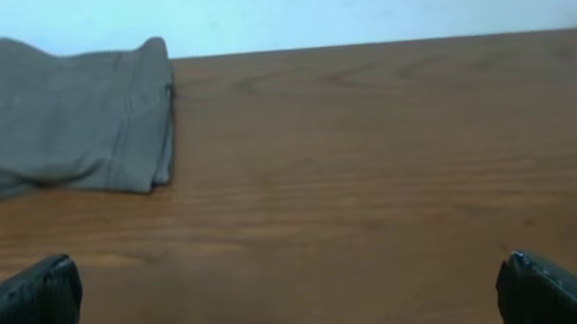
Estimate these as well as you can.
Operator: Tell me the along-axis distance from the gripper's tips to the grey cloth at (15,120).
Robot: 29.6cm.
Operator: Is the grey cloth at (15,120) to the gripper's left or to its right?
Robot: Left.
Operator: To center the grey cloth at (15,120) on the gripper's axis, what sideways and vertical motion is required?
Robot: 25.3cm to the left, 10.9cm down.
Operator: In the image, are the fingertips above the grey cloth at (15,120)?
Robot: No.
